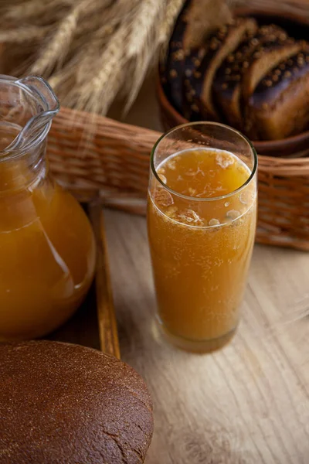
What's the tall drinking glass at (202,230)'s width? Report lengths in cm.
6.6 centimeters
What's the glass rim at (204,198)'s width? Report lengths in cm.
6.4 centimeters
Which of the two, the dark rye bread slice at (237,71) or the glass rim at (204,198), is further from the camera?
The dark rye bread slice
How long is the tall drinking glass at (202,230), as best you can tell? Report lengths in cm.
14.5 centimeters
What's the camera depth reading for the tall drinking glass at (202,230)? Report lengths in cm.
54.4 centimeters
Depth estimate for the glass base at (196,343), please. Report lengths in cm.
64.7 centimeters
